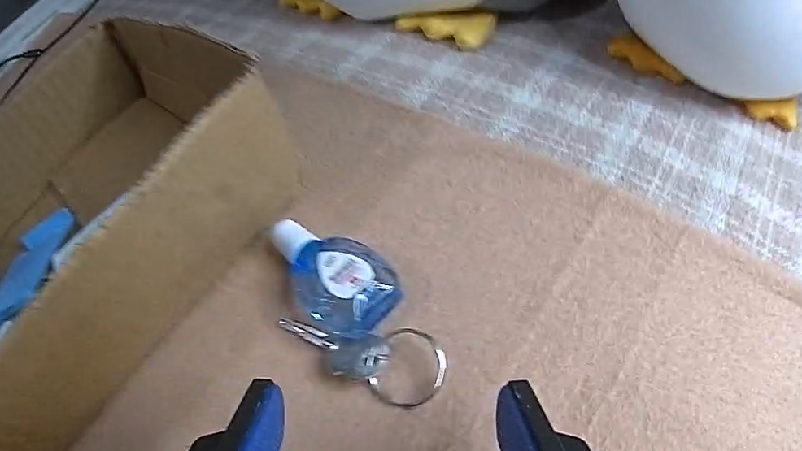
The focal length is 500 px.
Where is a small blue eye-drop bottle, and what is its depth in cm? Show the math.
Position in the image: (346, 288)
Edge pixels: (305, 314), (352, 239)
Apparent size = √((352 − 305)² + (314 − 239)²) = 89 px
Actual size ≈ 3.1 cm
Distance = focal length × actual size ÷ apparent size = 500 × 3.1 ÷ 89 = 17.4 cm
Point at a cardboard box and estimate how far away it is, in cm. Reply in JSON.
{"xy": [166, 116], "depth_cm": 25.6}
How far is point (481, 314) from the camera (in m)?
0.17
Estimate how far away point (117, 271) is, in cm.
14.4
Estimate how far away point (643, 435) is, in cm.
13.3
